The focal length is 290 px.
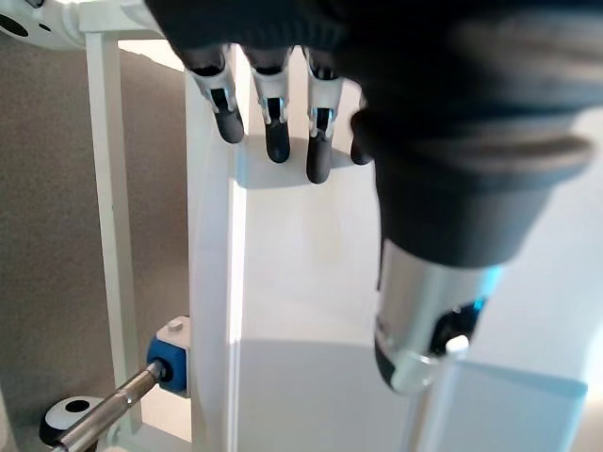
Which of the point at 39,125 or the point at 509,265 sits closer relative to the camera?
the point at 509,265

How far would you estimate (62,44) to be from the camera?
1.032 feet

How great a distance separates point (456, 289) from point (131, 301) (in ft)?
1.405

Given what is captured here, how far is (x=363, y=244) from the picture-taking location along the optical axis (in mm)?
172

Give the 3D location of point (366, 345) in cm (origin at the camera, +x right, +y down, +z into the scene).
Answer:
(3.5, 6.2, 17.8)

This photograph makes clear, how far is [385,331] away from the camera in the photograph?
8.0cm

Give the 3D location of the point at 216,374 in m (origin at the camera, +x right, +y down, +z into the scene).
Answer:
(-0.068, 0.097, 0.216)

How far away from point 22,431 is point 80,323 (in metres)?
0.149

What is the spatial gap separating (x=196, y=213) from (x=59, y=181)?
0.328 m

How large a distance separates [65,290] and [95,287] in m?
0.041

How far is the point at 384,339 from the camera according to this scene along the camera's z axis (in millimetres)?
81

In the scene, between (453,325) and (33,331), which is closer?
(453,325)

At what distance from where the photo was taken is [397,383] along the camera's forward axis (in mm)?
84

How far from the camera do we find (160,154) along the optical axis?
53.8 centimetres

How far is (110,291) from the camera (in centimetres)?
37.6

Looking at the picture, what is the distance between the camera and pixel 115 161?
339mm

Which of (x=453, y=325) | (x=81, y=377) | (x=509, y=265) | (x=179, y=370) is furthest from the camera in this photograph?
(x=81, y=377)

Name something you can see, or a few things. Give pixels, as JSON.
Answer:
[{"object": "white frame rail", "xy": [104, 217]}]
